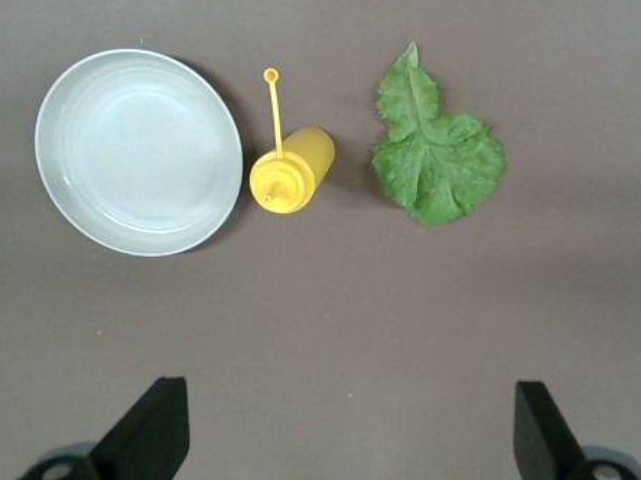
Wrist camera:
The estimated width of the beige plate @ <139, 152> is 0.198m.
The beige plate @ <139, 152> appears at a camera distance of 0.544m.
Relative to the camera, the lettuce @ <432, 149> sits at a depth of 0.528m.
